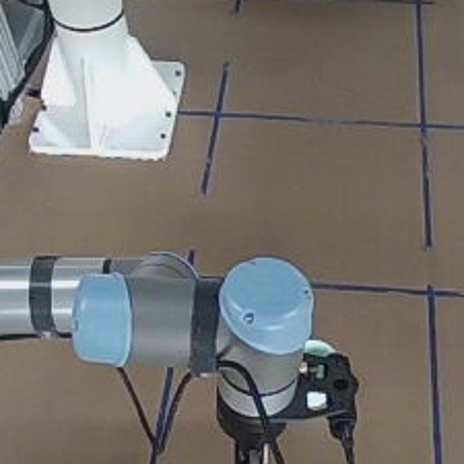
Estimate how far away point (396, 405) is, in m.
1.12
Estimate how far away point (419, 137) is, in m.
1.45
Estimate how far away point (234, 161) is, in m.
1.41
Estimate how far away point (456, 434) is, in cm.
109.5
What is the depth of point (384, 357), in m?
1.17
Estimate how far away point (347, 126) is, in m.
1.47
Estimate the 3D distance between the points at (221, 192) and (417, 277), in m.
0.38
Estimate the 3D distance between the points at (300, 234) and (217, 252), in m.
0.14
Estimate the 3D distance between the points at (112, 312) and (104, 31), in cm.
83.8
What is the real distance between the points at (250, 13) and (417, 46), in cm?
37.6
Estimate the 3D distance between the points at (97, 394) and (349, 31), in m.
0.98
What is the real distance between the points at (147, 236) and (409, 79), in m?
0.65
